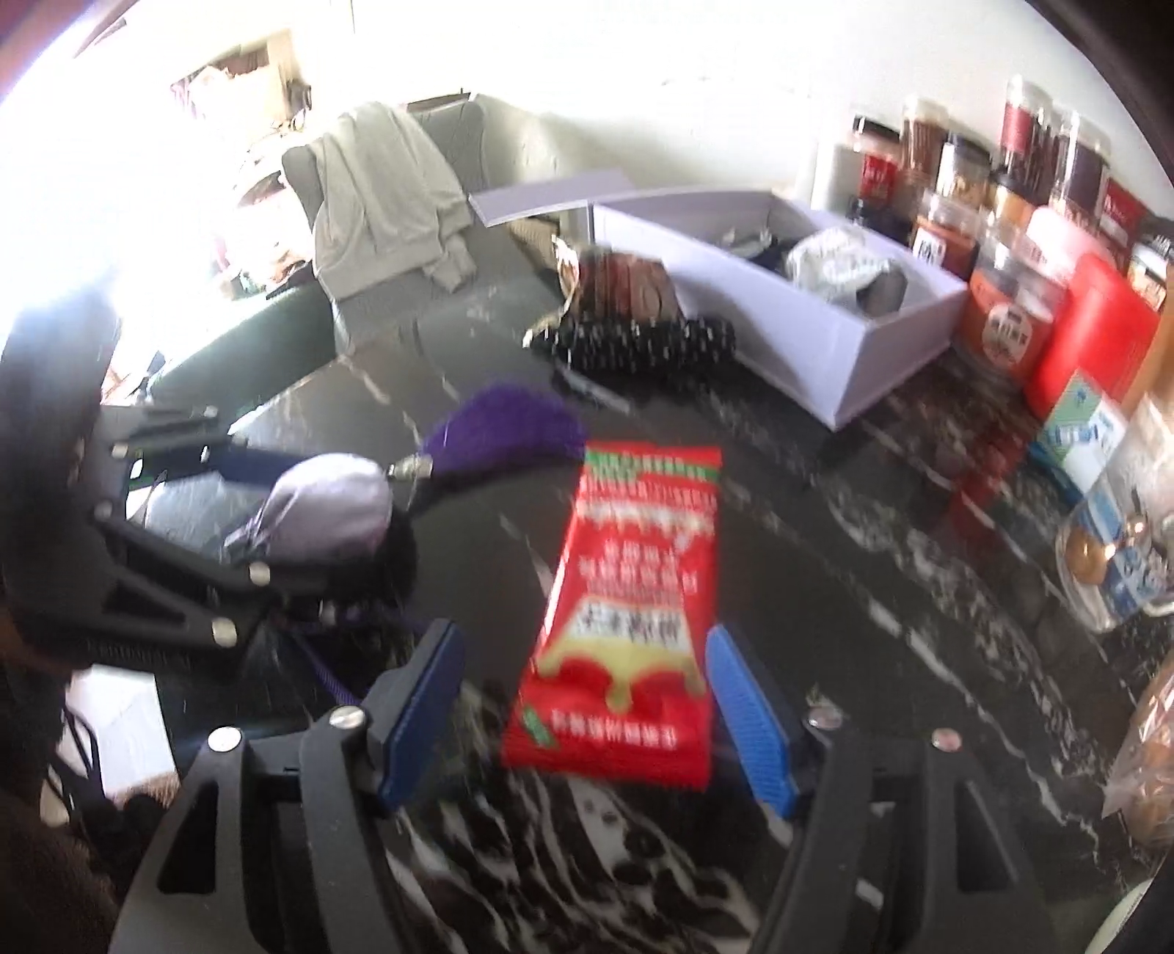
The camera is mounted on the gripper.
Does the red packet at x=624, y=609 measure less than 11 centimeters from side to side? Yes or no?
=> yes
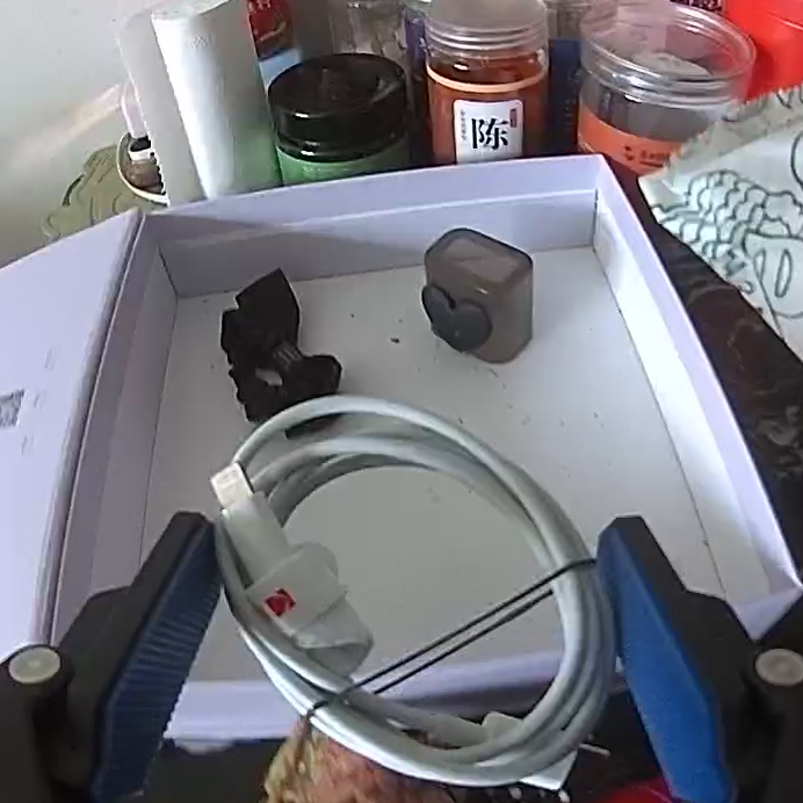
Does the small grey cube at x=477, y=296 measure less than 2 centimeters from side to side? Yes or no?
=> no
